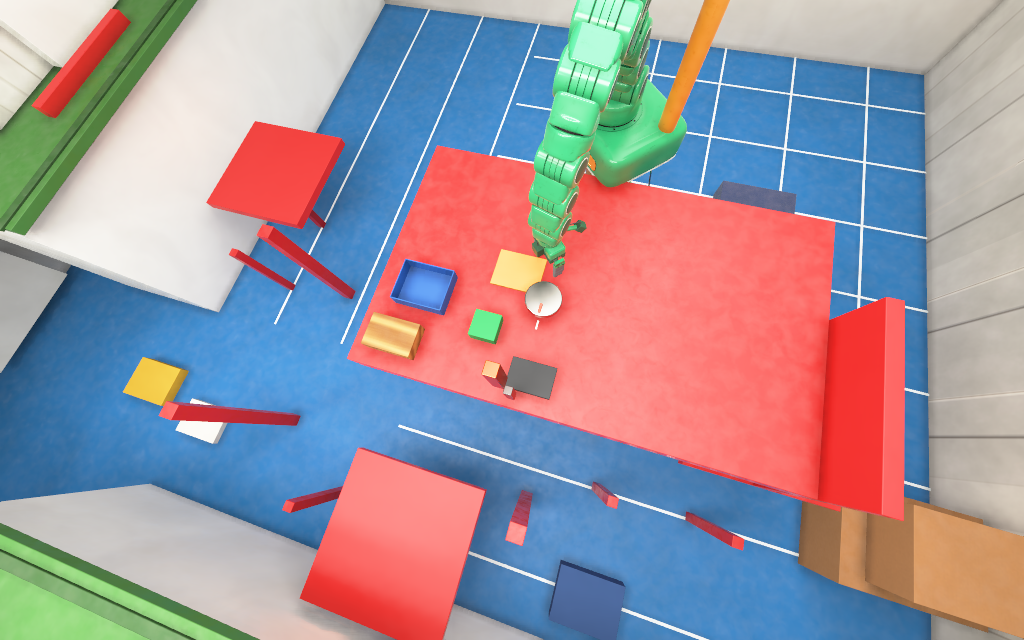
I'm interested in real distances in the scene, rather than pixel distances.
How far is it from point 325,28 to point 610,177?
220.9cm

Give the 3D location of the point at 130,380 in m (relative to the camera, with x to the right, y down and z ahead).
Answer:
(-1.947, 0.309, 1.904)

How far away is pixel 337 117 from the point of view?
7.858 ft

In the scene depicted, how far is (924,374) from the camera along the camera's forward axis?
167.4cm

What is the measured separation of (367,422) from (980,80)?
3374 millimetres

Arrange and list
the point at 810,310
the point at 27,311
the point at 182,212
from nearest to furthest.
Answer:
the point at 810,310, the point at 182,212, the point at 27,311

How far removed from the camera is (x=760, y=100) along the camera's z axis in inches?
86.04

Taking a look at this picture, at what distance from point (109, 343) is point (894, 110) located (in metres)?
4.533

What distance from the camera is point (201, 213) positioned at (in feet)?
5.961

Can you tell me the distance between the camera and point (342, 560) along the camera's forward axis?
1223mm

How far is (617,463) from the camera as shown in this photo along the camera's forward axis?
1.661 metres

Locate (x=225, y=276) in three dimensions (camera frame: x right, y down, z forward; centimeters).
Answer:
(-155.2, -23.6, 202.2)

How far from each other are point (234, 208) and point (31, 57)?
73.3 centimetres

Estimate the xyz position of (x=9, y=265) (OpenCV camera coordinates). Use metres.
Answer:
(-2.524, -0.274, 1.874)

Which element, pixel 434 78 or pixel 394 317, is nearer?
pixel 394 317

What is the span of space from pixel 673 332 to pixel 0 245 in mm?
3243

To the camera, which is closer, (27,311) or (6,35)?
(6,35)

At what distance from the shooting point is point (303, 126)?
226.7 centimetres

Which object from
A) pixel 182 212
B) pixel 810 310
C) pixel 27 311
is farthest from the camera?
pixel 27 311

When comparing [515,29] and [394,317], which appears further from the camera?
[515,29]

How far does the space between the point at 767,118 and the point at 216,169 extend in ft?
9.729

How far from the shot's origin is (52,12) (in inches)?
52.37

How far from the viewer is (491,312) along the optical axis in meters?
1.075
